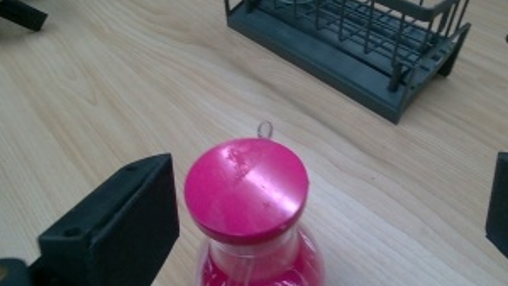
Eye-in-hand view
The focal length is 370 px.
**Quick one: is the pink lid under 30 mm wide? Reply YES or NO.**
NO

